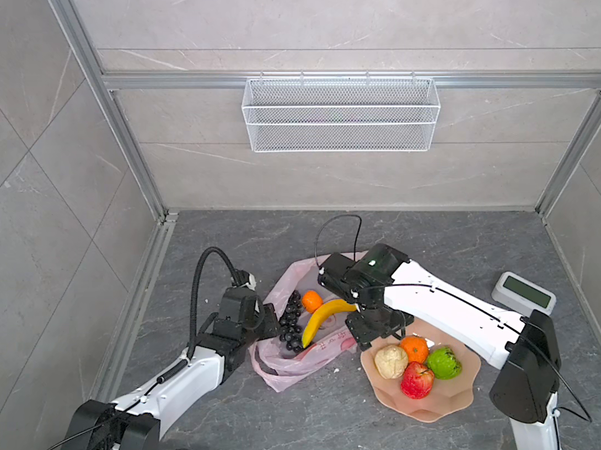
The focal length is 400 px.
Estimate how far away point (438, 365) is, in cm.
84.5
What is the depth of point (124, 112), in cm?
101.5
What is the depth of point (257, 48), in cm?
89.3
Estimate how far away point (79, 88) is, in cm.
89.2
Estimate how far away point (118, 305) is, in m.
1.07
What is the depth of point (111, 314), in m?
1.04
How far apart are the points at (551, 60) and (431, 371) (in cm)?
75.6
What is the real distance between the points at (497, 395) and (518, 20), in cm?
76.8
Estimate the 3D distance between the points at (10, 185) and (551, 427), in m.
0.95
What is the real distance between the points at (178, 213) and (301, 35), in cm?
66.1
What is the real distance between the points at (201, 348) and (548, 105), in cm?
98.1
